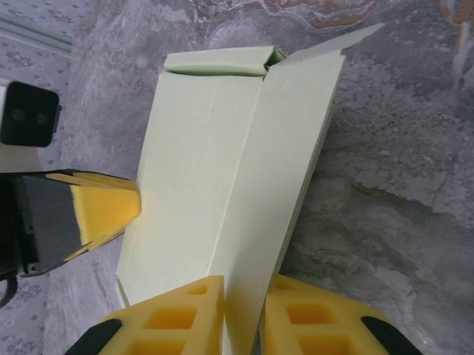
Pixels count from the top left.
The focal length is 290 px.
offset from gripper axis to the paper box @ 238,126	left by 0.001 metres and up by 0.044 metres
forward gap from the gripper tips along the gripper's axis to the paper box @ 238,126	0.035 metres
